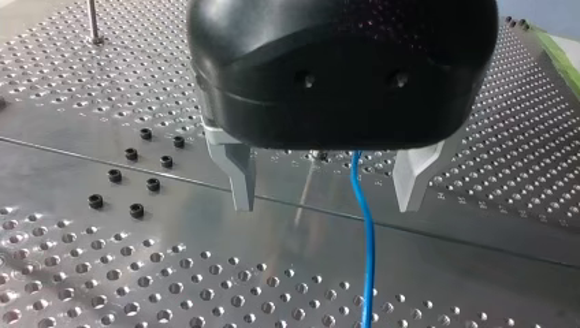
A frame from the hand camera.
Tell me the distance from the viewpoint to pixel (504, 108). Maybe 55.9 centimeters.
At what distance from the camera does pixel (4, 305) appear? Depth: 23.7 centimeters.
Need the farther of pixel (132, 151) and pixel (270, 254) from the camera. Farther: pixel (132, 151)
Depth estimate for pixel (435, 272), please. 31.6 centimeters, roughly.
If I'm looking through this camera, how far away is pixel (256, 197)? Depth: 34.4 centimeters.
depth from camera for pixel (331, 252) Maybe 31.3 centimeters.
